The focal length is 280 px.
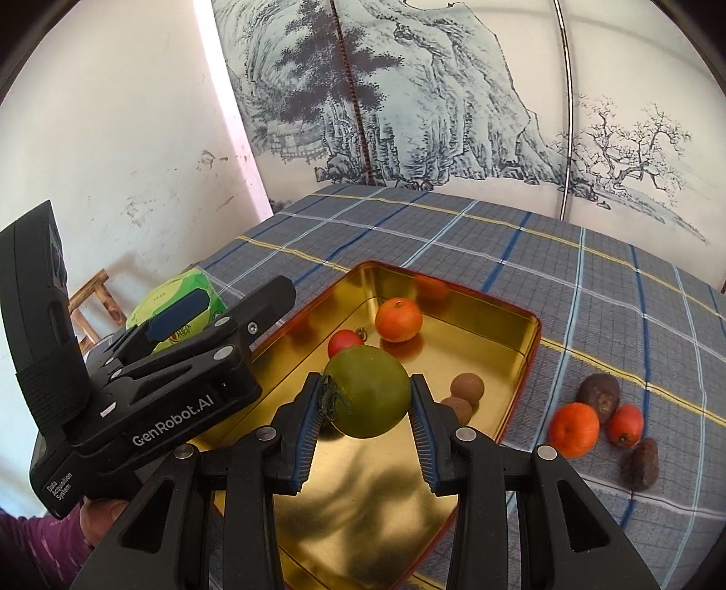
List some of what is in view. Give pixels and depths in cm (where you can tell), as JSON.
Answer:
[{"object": "green tomato", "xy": [369, 391], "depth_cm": 10.0}, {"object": "gold tray", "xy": [527, 336], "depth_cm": 19.7}, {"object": "wooden stool", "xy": [110, 304]}, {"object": "red tomato", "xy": [625, 425]}]

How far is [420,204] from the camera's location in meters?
0.481

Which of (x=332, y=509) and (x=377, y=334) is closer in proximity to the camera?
(x=332, y=509)

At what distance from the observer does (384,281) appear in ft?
0.895

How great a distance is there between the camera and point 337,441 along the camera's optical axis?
189 millimetres

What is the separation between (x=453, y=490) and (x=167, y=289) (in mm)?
351

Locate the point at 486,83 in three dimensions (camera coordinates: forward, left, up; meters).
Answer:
(0.382, -0.242, 0.445)

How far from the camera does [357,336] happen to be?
23.1cm

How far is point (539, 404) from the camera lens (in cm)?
17.8

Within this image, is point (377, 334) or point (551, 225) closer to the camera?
point (377, 334)

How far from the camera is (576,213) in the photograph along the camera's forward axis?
0.445 metres

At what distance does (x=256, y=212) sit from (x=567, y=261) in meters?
1.098

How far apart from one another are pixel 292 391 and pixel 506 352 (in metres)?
0.188

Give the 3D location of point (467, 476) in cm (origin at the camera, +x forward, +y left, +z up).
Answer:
(6.1, -2.7, -4.5)

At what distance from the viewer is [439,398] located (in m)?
0.202

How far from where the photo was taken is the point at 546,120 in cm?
36.5

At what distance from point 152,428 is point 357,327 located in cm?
22.0
